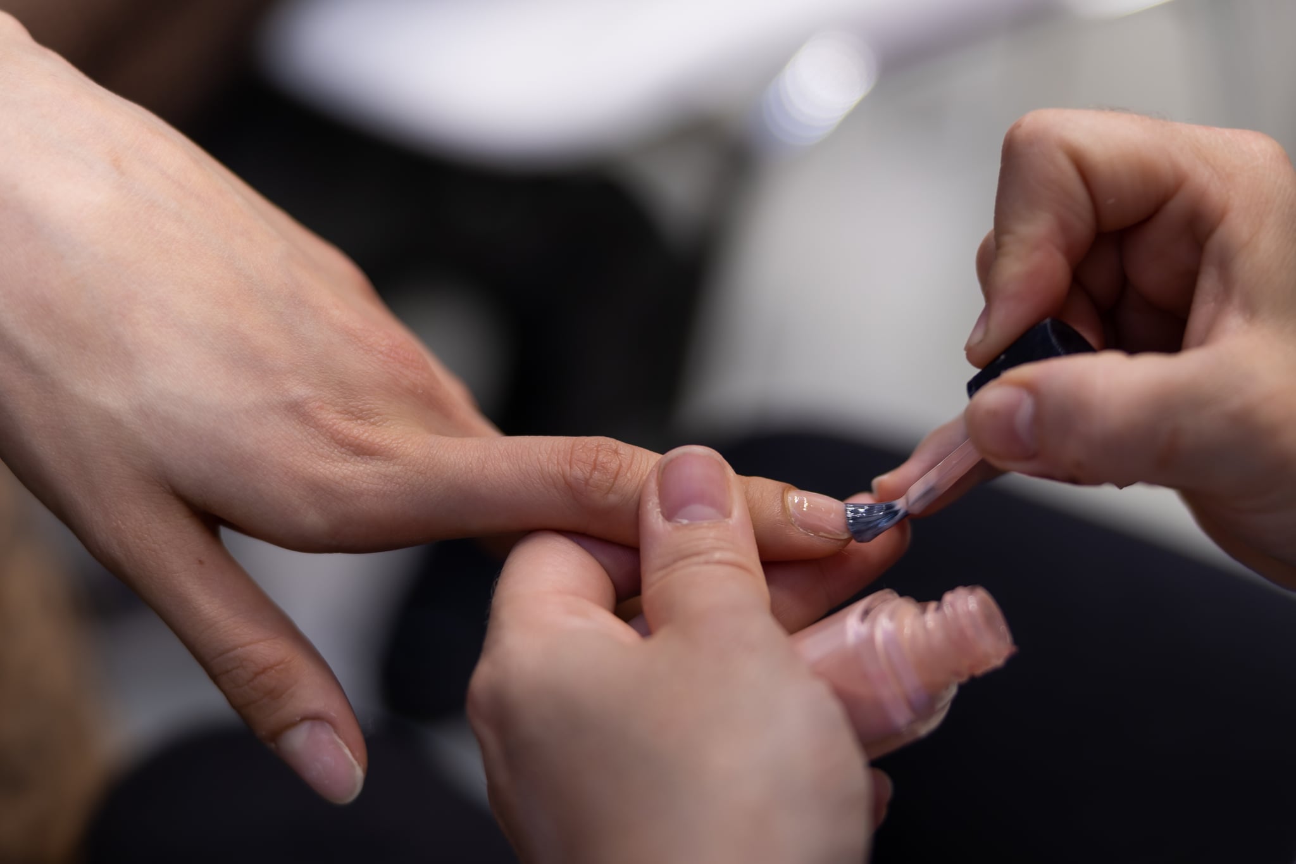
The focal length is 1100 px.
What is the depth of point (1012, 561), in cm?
21.1
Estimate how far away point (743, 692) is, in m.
0.14
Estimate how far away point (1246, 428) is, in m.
0.15
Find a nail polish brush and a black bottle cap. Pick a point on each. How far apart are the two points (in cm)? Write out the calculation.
Nail polish brush: at (965, 454), depth ≈ 16.8 cm
Black bottle cap: at (1033, 350), depth ≈ 16.2 cm
Offset across the image ≈ 1.7 cm
Depth offset = 16.8 - 16.2 = 0.6 cm
Straight-line distance = sqrt(offset across the image^2 + depth offset^2) = sqrt(1.7^2 + 0.6^2) = 1.8 cm
